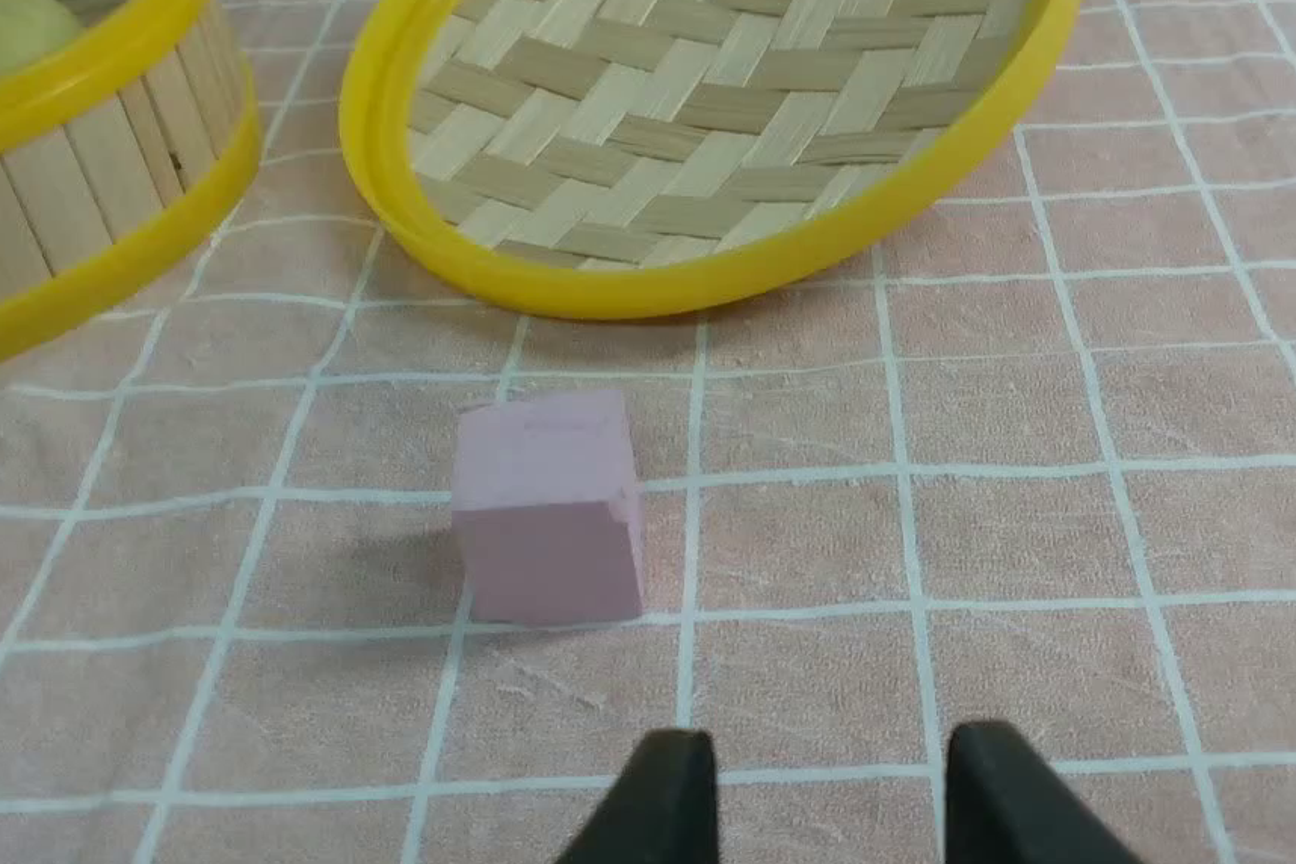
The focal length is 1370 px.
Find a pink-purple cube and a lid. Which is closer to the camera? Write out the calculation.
Pink-purple cube: at (550, 506), depth: about 26.1 cm
Lid: at (712, 88), depth: about 41.2 cm
Depths: 26.1 < 41.2
Closer: pink-purple cube
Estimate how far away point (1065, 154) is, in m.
0.41
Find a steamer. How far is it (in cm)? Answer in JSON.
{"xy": [2, 240], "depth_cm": 35.1}
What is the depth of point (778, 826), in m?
0.24
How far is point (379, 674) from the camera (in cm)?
27.6
